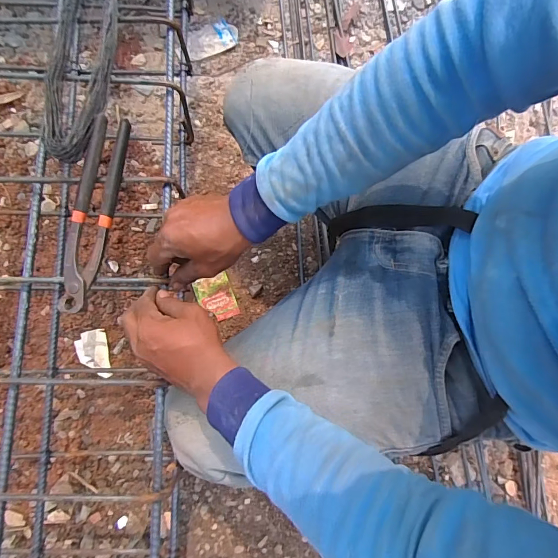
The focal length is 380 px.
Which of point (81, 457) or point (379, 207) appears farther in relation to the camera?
point (81, 457)

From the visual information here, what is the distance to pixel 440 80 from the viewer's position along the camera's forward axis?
0.26m

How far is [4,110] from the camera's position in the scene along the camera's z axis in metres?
0.78

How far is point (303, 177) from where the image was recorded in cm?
32.7

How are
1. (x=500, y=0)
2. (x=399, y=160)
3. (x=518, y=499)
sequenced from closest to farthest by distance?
(x=500, y=0)
(x=399, y=160)
(x=518, y=499)

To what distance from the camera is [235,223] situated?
0.36 meters

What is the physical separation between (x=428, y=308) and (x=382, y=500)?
0.19 meters

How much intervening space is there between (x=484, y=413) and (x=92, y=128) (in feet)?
1.69

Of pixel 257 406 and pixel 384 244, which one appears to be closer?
pixel 257 406

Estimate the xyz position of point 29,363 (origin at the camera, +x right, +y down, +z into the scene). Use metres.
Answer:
(-0.443, 0.149, 0.671)

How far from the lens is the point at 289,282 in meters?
0.70

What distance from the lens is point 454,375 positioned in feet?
1.23

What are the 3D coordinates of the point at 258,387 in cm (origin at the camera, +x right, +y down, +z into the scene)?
(-1.8, 9.8, 34.1)

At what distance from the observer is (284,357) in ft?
1.31

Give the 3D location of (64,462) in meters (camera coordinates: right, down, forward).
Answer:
(-0.362, 0.309, 0.638)

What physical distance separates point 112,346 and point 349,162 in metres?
0.54

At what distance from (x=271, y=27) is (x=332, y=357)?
0.77 meters

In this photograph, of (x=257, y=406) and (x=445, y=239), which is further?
(x=445, y=239)

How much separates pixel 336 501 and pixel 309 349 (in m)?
0.16

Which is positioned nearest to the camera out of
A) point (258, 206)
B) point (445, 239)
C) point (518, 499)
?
point (258, 206)

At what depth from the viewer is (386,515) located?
239 mm

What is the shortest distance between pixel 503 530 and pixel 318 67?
47.4 cm

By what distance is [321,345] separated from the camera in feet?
1.27
